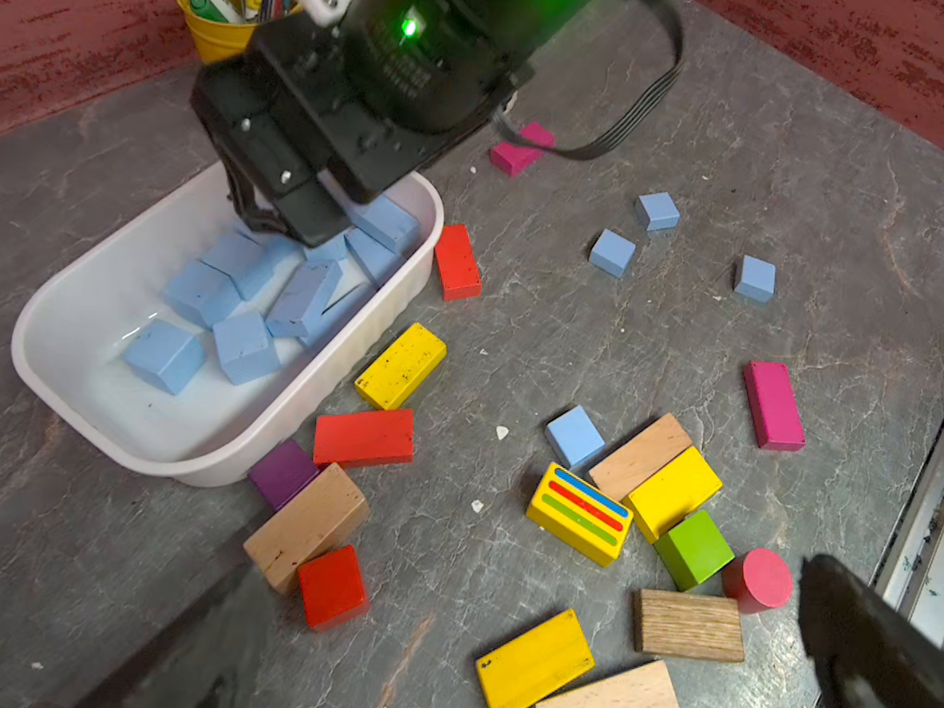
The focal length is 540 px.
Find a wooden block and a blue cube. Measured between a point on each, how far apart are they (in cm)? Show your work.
Wooden block: at (542, 658), depth ~ 29.1 cm
Blue cube: at (163, 355), depth ~ 33.8 cm
Gap in the image plane ~ 27.9 cm
Depth gap = 33.8 - 29.1 = 4.7 cm
Total distance = sqrt(gap in the image plane**2 + depth gap**2) = sqrt(27.9**2 + 4.7**2) = 28.3 cm
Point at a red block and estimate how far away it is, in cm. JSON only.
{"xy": [334, 595], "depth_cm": 28.2}
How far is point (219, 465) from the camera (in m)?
0.283
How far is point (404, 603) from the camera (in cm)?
30.9
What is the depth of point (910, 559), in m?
0.362
